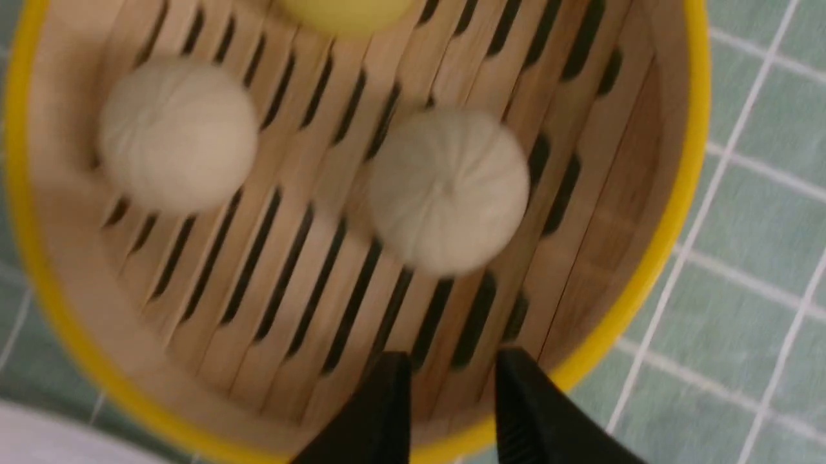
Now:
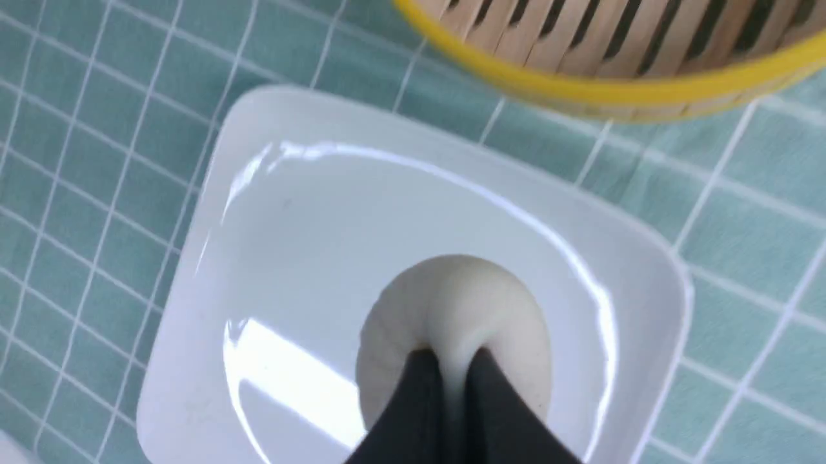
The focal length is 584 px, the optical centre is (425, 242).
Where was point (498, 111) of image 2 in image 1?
hidden
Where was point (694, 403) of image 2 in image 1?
out of view
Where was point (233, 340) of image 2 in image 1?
out of view
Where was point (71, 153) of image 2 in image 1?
out of view
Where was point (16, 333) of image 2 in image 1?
out of view
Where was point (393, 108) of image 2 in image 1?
hidden
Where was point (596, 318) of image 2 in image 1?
out of view
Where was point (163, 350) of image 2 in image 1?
out of view
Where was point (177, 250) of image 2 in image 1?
out of view
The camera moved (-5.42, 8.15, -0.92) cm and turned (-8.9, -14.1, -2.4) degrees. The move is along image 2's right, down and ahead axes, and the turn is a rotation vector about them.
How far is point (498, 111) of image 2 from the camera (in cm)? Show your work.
Same point in image 1: hidden, so can't triangulate
Depth ≈ 27.4 cm
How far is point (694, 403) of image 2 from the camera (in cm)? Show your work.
Same point in image 1: out of view, so can't triangulate
Depth ≈ 25.8 cm
